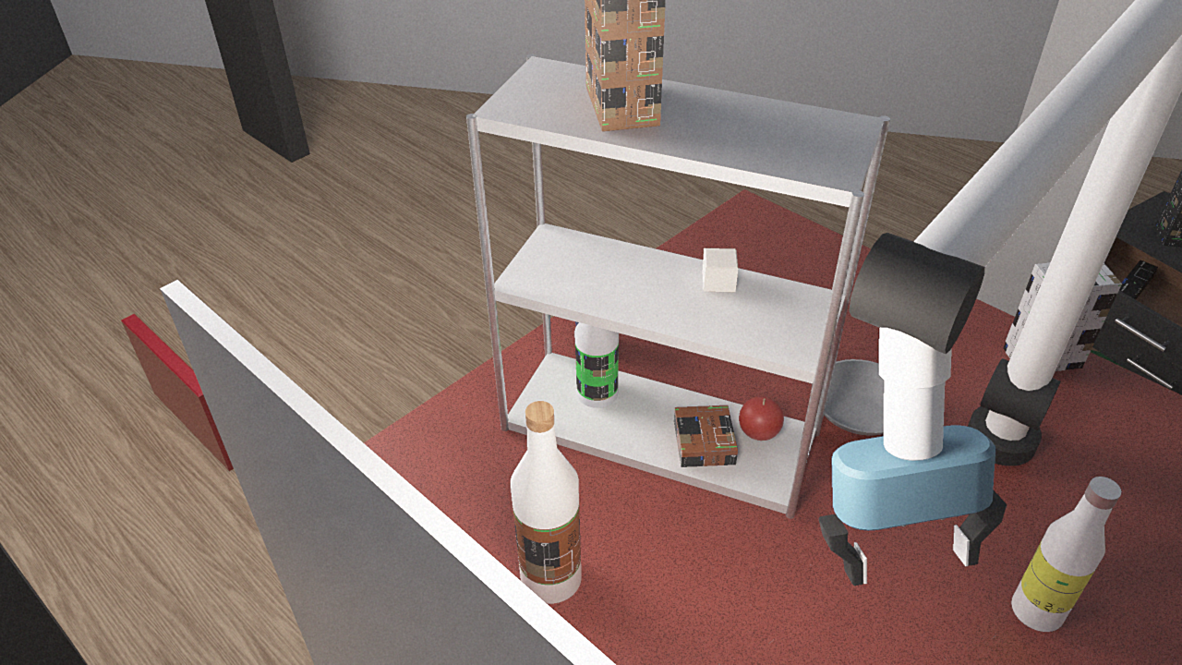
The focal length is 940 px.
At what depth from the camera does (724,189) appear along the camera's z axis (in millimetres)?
3489

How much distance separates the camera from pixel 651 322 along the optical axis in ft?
3.735

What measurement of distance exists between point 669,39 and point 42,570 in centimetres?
279.2

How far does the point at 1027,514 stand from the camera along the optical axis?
123.9 centimetres

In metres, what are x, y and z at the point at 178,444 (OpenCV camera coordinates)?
(-1.133, 0.308, 2.585)

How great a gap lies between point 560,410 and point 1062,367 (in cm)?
76.8

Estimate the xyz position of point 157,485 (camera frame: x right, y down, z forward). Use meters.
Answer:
(-1.142, 0.403, 2.480)

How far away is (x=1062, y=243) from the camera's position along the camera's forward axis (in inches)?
45.10

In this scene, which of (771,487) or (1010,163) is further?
(771,487)

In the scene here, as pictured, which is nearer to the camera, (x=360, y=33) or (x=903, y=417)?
(x=903, y=417)

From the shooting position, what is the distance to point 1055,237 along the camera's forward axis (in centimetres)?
268.4

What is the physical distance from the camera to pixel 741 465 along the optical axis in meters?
1.285

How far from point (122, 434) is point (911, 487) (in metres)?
2.424

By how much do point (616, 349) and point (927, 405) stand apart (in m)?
0.612

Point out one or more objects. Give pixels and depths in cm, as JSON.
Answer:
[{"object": "bottle", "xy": [597, 365], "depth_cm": 131.1}]

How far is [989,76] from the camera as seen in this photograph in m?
3.554

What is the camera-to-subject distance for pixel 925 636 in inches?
43.70

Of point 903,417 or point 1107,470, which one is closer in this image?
point 903,417
